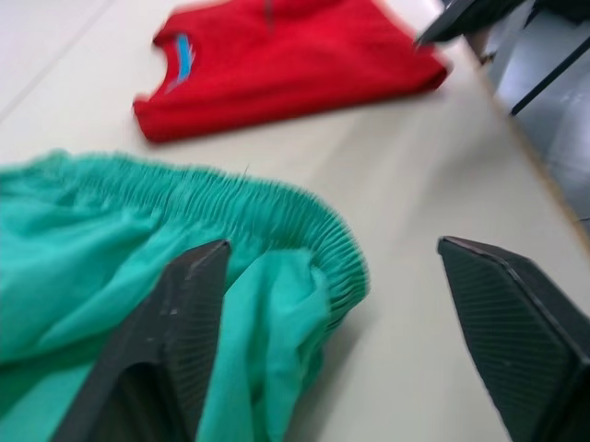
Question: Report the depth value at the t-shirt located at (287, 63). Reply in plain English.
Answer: Seen from the camera, the t-shirt located at (287, 63) lies at a depth of 27.3 centimeters.

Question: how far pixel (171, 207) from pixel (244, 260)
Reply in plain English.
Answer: A straight line from pixel (171, 207) to pixel (244, 260) would be 4.3 centimeters long.

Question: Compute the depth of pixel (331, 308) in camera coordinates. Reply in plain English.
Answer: Pixel (331, 308) appears at a camera distance of 12.5 centimeters.

